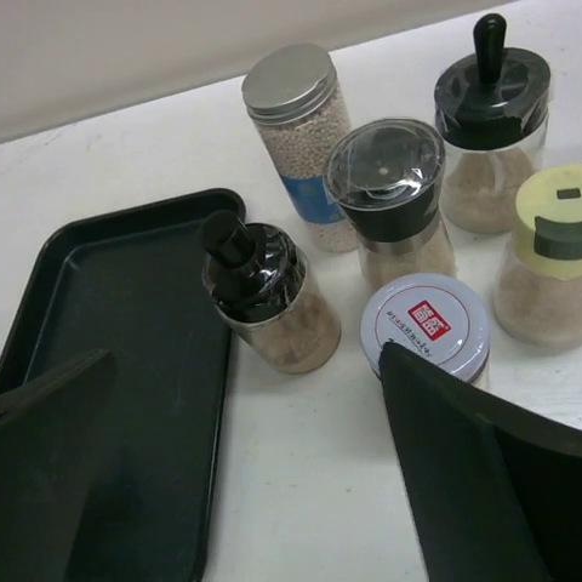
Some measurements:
Edge to edge, how wide is the black domed lid located at <492, 91>?
Answer: 6.4 centimetres
Could you estimate how far the black domed lid located at <492, 91> is from the camera?
Answer: 26.8 centimetres
